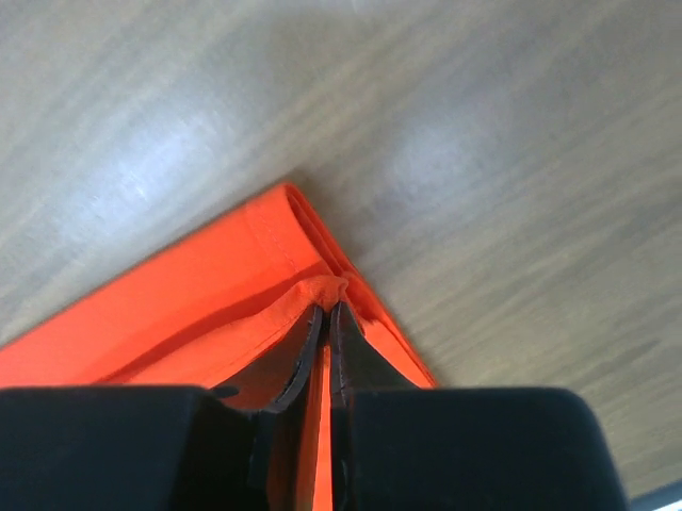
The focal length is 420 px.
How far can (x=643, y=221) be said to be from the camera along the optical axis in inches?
7.10

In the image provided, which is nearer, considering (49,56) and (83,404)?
(83,404)

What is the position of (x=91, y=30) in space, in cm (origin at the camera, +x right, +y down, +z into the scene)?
(-8.4, -7.7, 13.9)

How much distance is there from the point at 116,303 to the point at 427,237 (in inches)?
5.52

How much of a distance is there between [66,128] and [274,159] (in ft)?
0.251

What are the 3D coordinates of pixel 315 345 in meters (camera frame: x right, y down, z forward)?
(-0.007, 0.021, 0.103)

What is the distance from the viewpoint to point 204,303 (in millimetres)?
188

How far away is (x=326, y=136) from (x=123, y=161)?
78 millimetres

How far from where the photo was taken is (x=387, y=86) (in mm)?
151

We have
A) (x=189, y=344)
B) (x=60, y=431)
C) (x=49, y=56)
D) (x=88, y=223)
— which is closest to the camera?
(x=60, y=431)

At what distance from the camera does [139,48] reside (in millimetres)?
142

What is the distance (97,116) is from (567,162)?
0.589 ft

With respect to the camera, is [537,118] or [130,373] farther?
[130,373]

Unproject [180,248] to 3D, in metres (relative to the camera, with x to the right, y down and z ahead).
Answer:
(-0.068, -0.004, 0.176)

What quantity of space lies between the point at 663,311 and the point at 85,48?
0.886 feet

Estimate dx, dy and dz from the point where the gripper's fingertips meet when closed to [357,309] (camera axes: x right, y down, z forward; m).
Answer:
(0.012, 0.004, 0.042)

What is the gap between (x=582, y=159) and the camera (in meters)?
0.166

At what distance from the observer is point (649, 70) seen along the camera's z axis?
152 millimetres

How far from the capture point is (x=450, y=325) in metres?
0.201

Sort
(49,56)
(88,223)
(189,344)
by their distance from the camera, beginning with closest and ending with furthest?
(49,56) → (88,223) → (189,344)

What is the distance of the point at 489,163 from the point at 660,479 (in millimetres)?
251

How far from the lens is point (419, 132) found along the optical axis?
15.9 centimetres

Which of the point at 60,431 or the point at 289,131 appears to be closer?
the point at 60,431

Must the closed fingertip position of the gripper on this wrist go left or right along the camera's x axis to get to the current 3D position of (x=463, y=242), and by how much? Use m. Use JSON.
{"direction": "right", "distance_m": 0.057}

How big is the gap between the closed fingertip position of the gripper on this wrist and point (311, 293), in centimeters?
1.8

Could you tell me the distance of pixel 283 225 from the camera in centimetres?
17.1

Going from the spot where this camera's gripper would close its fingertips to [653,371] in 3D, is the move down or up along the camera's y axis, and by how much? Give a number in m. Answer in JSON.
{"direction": "down", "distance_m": 0.041}
